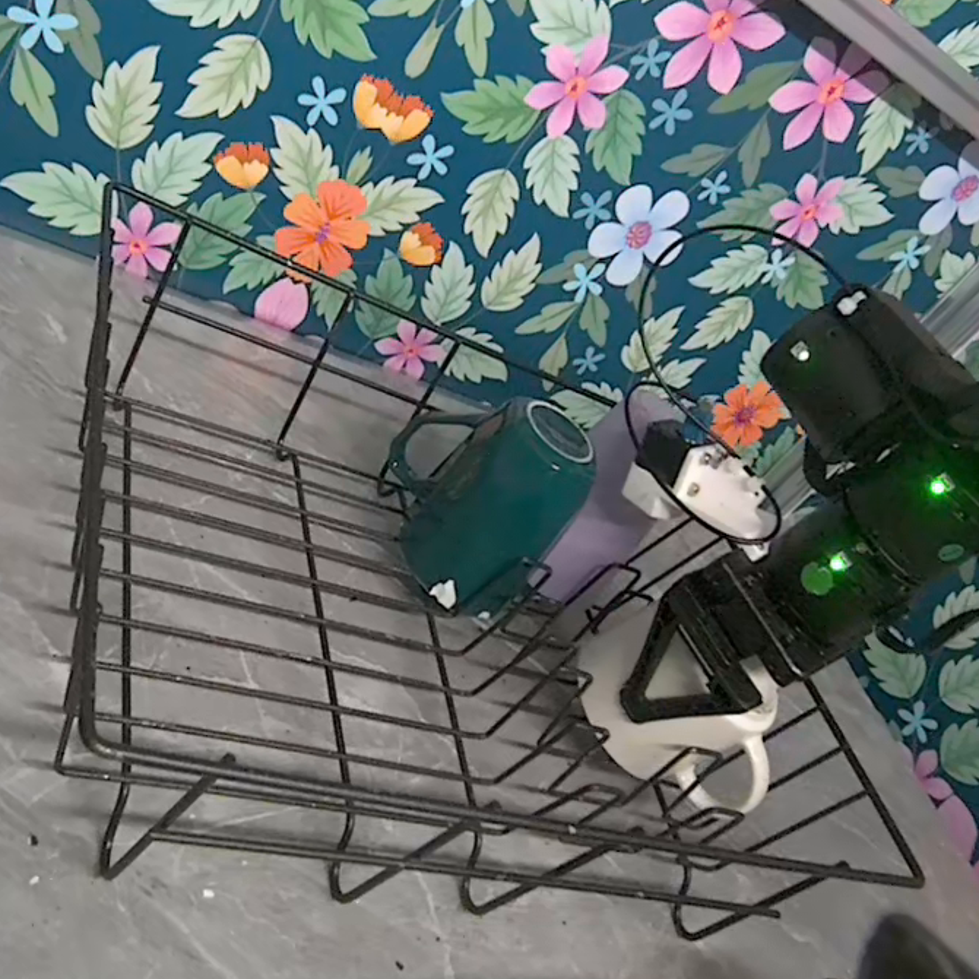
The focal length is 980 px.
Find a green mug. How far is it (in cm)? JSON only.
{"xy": [498, 498], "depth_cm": 55.7}
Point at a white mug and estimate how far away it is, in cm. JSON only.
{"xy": [684, 743], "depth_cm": 52.0}
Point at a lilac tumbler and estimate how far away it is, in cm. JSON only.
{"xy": [605, 535], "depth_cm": 62.5}
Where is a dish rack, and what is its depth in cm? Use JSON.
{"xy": [304, 718], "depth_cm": 51.0}
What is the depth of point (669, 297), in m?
0.877
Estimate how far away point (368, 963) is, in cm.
43.5
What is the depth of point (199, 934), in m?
0.403
